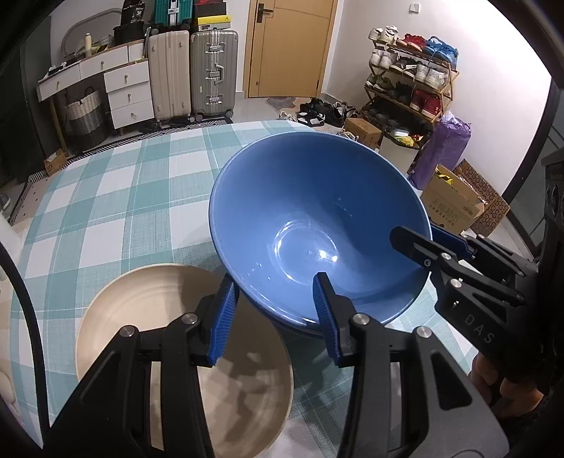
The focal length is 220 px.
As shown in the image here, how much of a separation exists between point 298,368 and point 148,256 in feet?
0.875

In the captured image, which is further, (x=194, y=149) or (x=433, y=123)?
(x=433, y=123)

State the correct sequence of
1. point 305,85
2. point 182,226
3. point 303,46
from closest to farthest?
point 182,226
point 303,46
point 305,85

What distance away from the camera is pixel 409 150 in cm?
124.9

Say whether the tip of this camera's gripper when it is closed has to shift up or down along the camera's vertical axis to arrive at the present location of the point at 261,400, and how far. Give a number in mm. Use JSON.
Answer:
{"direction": "down", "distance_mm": 157}

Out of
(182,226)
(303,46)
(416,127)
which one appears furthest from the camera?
(303,46)

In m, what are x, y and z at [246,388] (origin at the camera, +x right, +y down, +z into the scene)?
(-0.032, 0.183, 0.178)

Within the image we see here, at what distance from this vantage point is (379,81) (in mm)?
1576

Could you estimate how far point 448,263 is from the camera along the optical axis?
0.109 meters

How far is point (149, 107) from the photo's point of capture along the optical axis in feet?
5.054

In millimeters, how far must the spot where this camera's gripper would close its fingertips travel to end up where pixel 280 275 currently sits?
53

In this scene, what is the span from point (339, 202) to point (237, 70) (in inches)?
109.67

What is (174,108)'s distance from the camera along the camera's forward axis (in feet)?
5.354

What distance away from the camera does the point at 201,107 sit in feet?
5.647

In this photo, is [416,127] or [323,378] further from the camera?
[416,127]

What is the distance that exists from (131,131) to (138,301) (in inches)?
85.81

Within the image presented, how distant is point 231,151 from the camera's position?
50.5 centimetres

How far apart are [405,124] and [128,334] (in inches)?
86.59

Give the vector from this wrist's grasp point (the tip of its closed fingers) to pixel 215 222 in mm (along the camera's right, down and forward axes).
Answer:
(-39, -33, 5)

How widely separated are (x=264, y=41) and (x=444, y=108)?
7.212 feet

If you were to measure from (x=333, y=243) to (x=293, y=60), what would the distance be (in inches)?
121.40

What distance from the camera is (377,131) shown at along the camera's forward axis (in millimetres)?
1653

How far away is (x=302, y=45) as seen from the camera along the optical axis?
2.218 metres

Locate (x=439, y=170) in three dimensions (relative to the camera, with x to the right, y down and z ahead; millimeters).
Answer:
(1076, -321, 1093)

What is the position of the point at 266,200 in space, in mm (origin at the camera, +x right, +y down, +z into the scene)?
(-9, -18, 204)

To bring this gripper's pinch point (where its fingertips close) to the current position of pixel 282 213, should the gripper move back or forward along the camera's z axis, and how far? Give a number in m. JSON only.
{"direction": "forward", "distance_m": 0.085}

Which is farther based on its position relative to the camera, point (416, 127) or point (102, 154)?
point (416, 127)
